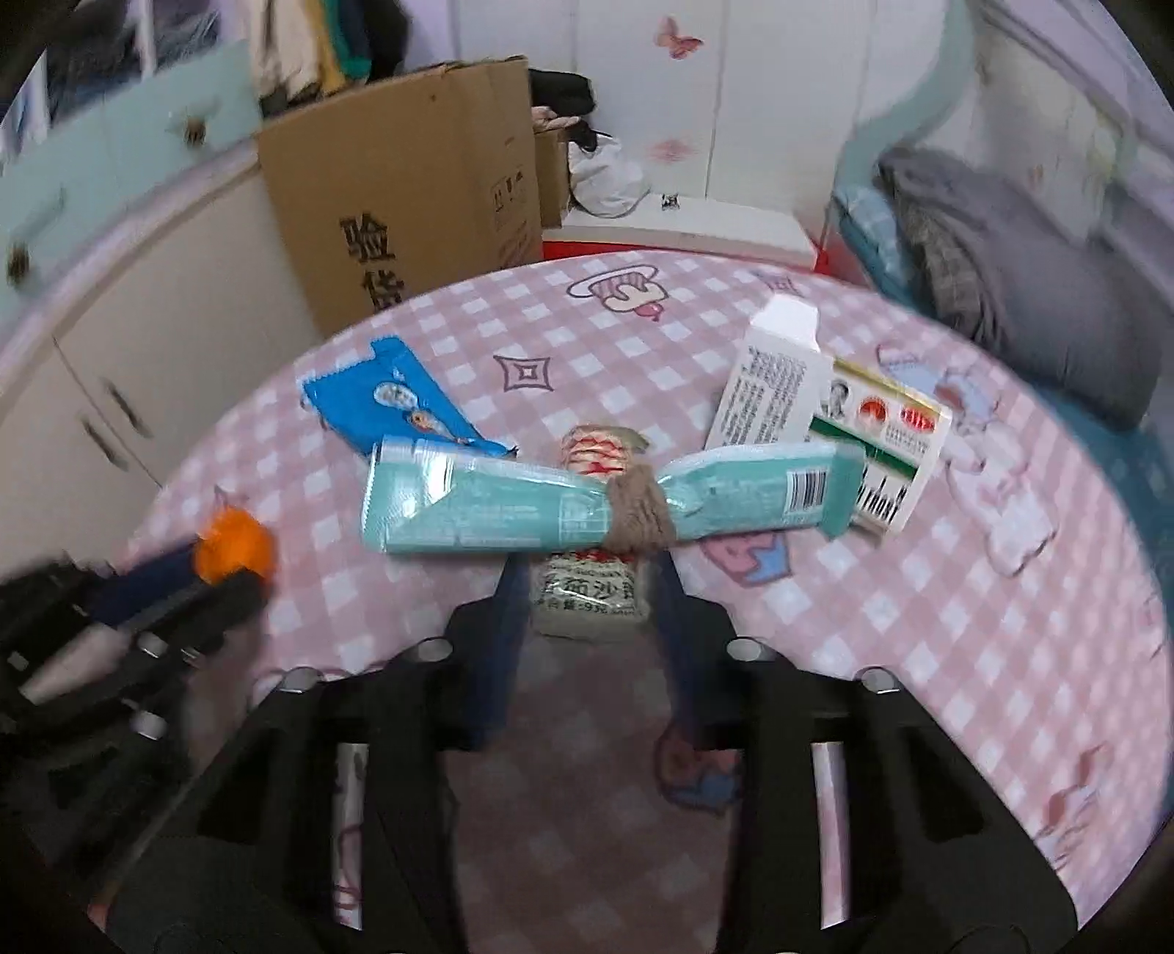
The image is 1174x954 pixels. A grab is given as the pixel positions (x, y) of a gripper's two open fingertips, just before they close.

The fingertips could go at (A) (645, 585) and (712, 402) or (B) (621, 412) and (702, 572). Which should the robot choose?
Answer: B

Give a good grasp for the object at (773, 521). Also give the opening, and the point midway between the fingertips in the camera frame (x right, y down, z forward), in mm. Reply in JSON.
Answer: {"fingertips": [[605, 403], [701, 583]], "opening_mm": 74, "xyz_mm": [18, 9, 141]}

